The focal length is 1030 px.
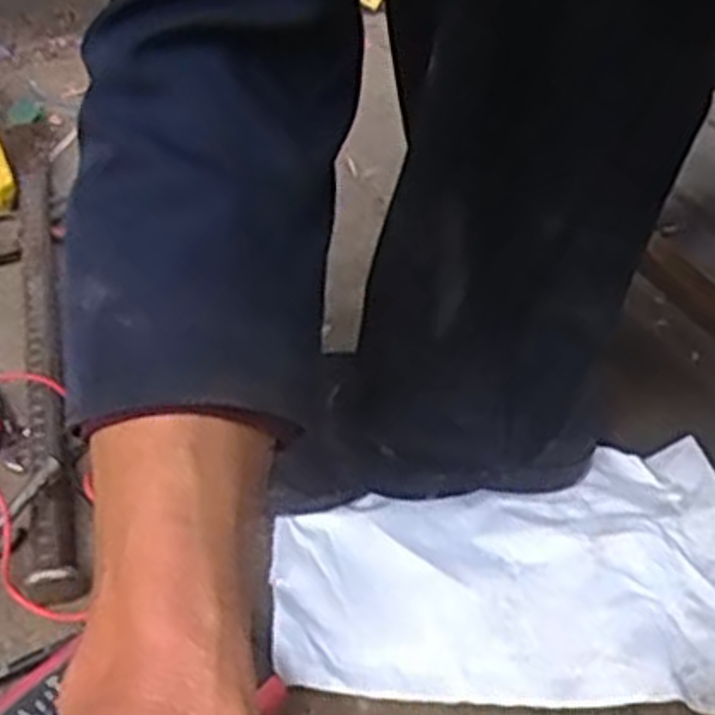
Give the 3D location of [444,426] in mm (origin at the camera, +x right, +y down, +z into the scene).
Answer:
(41, 32, 496)

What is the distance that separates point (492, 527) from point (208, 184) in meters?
0.36

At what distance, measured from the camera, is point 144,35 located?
31.4 cm

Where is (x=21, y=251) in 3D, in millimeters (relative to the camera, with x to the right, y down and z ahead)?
(-242, -77, 729)

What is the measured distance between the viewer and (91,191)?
0.32m

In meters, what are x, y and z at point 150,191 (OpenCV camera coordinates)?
(-0.065, -0.052, 0.315)

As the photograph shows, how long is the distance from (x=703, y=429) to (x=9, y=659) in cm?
46.0

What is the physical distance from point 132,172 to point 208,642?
0.14 metres

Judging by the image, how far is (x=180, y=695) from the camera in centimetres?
26.4

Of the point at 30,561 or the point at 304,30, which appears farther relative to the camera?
the point at 30,561

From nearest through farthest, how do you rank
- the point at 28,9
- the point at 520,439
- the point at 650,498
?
the point at 520,439, the point at 650,498, the point at 28,9

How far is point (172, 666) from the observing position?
267 millimetres

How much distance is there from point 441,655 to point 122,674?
308mm

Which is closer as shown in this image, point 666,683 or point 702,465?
point 666,683

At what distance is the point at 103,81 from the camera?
12.58 inches

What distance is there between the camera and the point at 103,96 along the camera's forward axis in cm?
32.0

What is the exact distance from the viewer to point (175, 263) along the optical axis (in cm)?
30.8

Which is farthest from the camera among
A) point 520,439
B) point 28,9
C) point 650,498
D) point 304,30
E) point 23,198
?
point 28,9

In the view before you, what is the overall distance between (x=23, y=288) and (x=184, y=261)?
1.476 feet

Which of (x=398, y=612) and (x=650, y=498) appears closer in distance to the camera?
(x=398, y=612)

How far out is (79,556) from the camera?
1.806 ft

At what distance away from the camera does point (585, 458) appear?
25.26 inches

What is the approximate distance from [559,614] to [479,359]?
0.19 m
